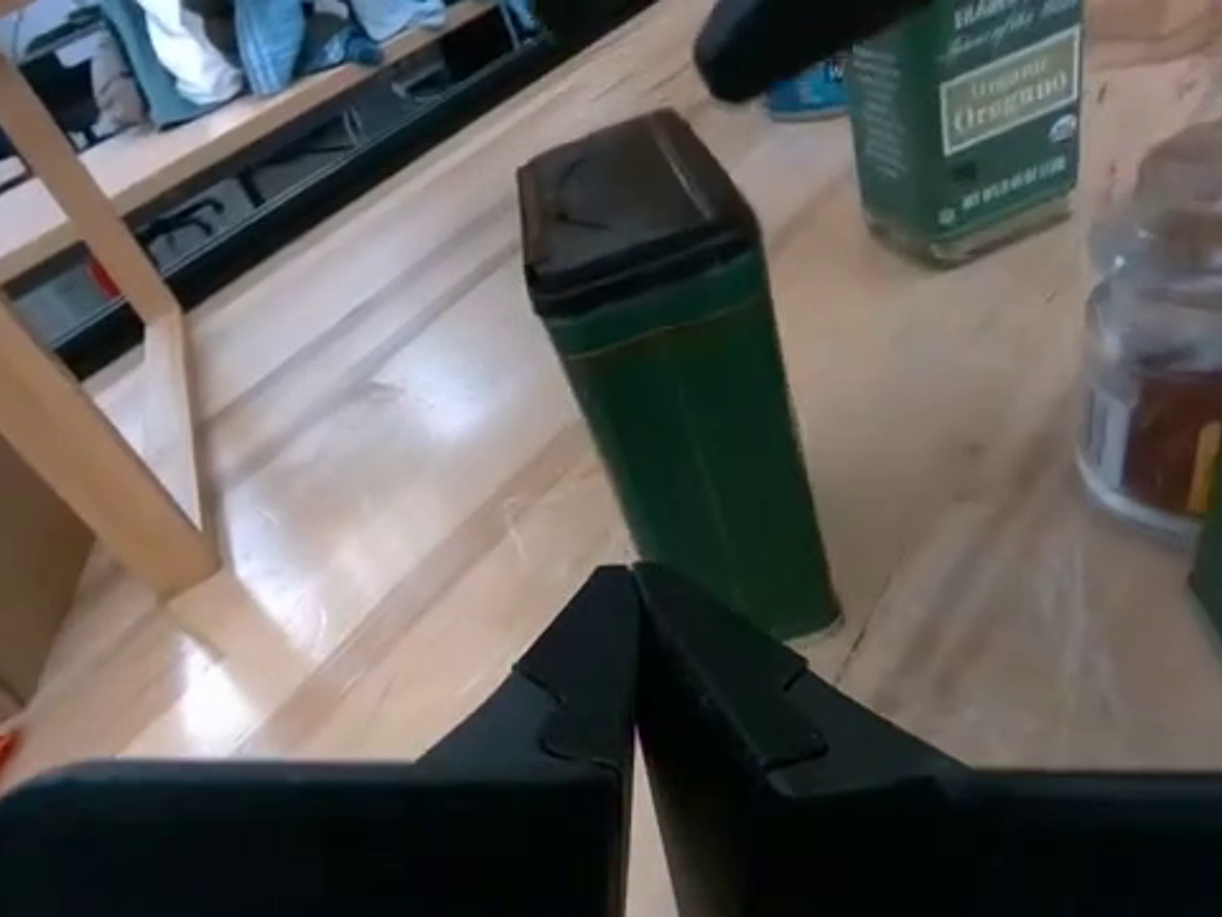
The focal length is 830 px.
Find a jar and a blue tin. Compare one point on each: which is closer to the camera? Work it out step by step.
Jar: pixel (1169, 250), depth: about 12.3 cm
Blue tin: pixel (808, 98), depth: about 33.2 cm
Compare the depths: 12.3 < 33.2
Answer: jar
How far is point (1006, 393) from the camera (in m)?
0.177
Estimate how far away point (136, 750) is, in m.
0.187
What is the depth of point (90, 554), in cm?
26.6
